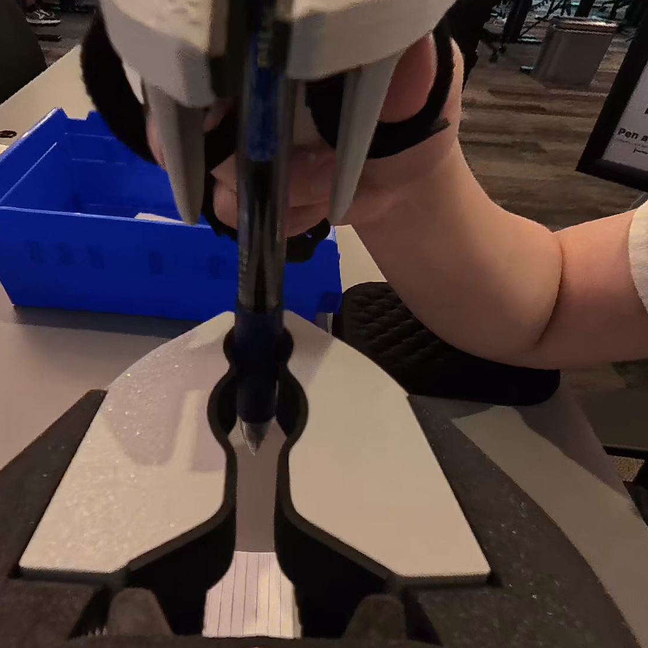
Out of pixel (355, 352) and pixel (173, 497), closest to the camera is pixel (173, 497).
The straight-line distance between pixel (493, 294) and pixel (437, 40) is 233 millimeters.
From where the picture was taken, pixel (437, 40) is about 105 millimeters away.
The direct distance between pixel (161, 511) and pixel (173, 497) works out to 3 millimeters.
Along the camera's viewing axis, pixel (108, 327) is 382 millimeters out.
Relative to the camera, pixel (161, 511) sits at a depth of 67 millimeters.
